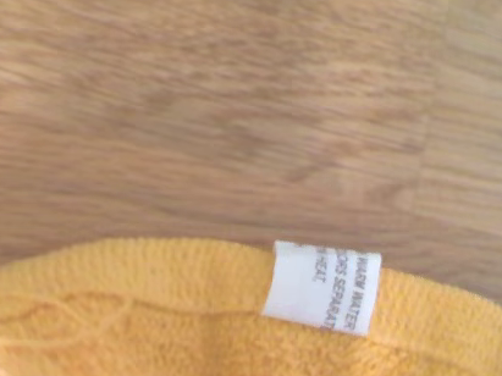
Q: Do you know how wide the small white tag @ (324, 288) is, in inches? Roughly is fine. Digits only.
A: 1
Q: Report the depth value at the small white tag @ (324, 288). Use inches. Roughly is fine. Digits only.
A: 6
